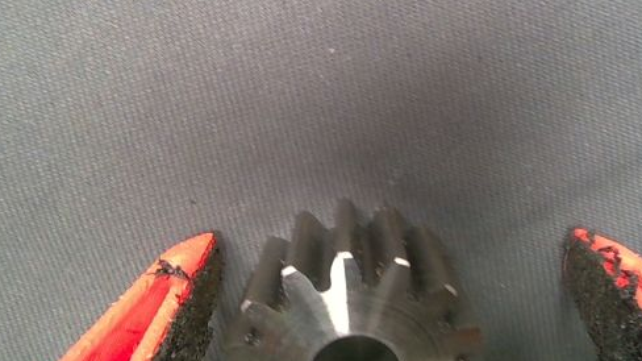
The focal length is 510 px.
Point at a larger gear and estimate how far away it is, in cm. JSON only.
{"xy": [353, 340], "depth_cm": 8.3}
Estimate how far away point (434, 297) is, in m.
0.077
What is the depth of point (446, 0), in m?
0.093
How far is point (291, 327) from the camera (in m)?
0.077
